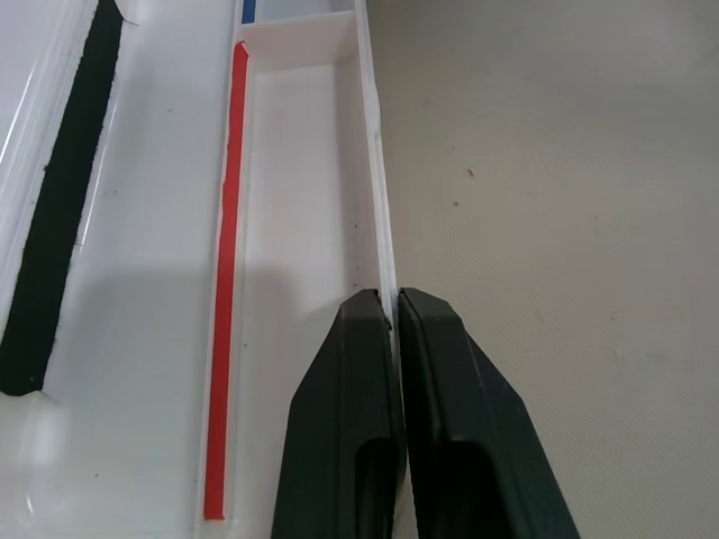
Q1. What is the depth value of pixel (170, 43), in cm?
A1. Around 13.6 cm.

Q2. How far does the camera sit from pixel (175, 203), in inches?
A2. About 4.7 in from the camera.

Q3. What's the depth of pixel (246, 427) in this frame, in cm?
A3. Roughly 9.6 cm from the viewpoint.

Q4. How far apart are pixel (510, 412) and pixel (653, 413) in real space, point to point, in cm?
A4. 5.6 cm

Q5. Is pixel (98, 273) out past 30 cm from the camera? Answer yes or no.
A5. no

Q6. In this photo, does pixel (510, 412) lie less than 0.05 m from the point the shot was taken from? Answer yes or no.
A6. no

